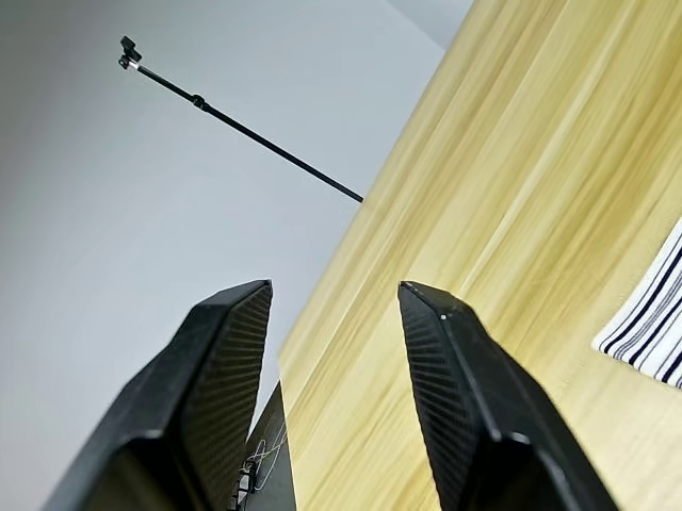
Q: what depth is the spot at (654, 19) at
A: 13.1 inches
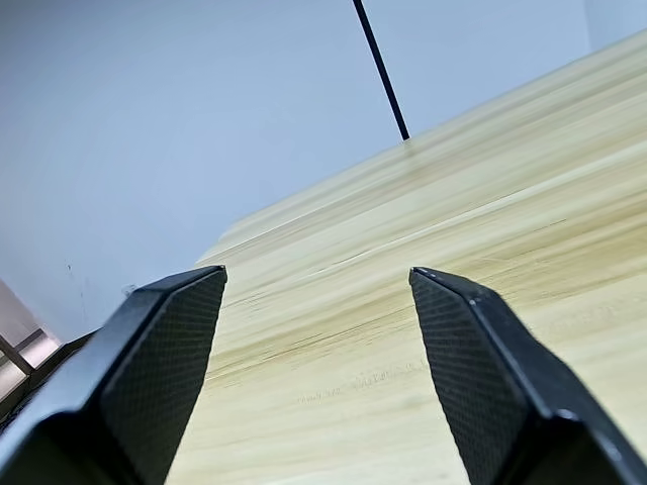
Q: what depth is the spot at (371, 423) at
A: 6.0 inches
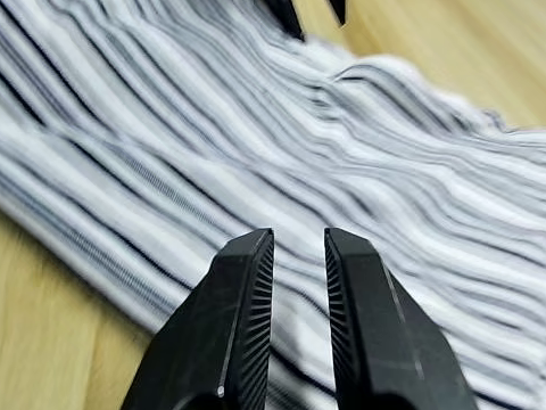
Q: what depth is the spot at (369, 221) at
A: 6.4 inches
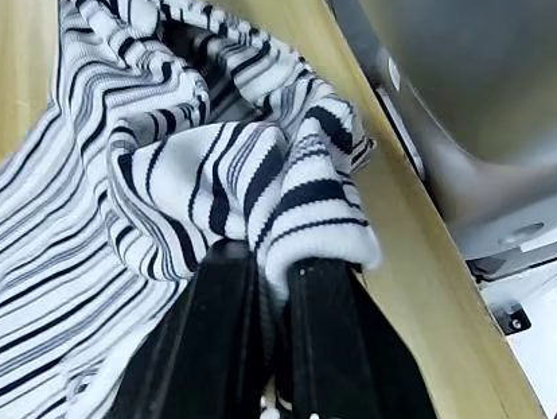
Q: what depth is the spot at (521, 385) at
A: 5.6 inches
